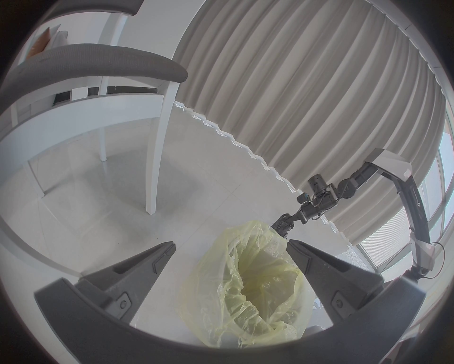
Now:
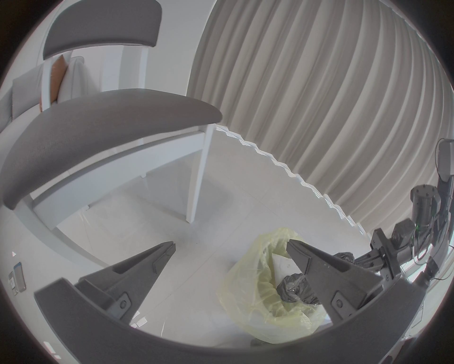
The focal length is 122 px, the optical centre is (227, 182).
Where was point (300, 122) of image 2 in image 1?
[280, 116]
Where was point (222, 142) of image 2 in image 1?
[198, 130]
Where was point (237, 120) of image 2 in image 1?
[216, 110]
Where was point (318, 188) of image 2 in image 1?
[292, 183]
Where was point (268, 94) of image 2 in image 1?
[250, 85]
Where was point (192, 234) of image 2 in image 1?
[153, 228]
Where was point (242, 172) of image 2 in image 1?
[215, 161]
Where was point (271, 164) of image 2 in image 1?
[247, 156]
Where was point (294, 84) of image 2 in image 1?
[278, 77]
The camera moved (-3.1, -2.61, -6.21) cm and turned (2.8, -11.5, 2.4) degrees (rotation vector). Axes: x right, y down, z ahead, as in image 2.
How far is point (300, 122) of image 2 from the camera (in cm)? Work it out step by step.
In image 1: (280, 116)
Lens distortion: too large to triangulate
Estimated depth ≈ 98.9 cm
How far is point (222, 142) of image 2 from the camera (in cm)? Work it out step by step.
In image 1: (198, 130)
Lens distortion: small
With the camera's turn undone = (198, 130) rotated by (-2.8, 11.5, -2.4) degrees = (221, 139)
Parallax in y = 139 − 142 = -3 px, too small to triangulate
Estimated depth ≈ 124.9 cm
